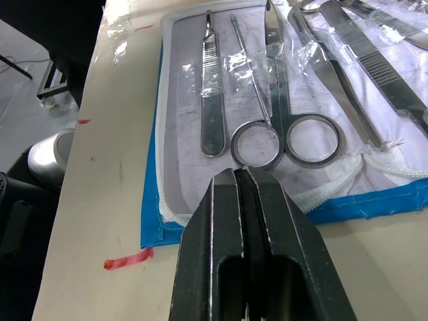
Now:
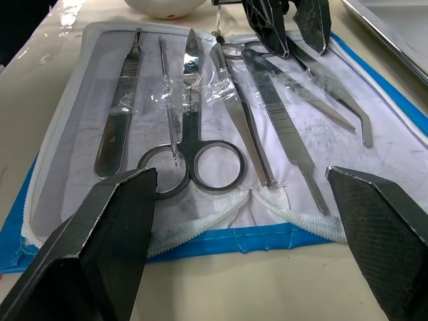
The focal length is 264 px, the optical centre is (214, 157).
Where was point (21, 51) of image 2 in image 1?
[94, 55]
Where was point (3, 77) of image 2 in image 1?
[88, 83]
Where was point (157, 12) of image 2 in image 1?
out of view
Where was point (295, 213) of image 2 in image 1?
[417, 172]
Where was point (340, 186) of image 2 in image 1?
out of view
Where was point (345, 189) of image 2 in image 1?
out of view
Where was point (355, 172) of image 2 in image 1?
out of view
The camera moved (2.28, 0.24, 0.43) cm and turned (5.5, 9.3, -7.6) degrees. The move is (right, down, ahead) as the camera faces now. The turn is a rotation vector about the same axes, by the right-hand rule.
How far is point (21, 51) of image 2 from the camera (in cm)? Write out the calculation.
Same point in image 1: (94, 55)
Lens distortion: small
Without the rotation = (94, 55) rotated by (-5.5, -9.3, 7.6) degrees = (58, 57)
Disparity in x = 58 - 21 = 37 px
Pixels from centre = 58 - 214 = -156 px
Depth = (focal length * move right - pixels from centre * move ahead) / disparity = (264 * 2.28 - (-156) * 0.43) / 37 = (601.92 - (-67.08)) / 37 = 669 / 37 = 18.1 cm
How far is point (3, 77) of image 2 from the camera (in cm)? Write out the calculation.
Same point in image 1: (88, 83)
Lens distortion: too large to triangulate
Depth ≈ 15.0 cm
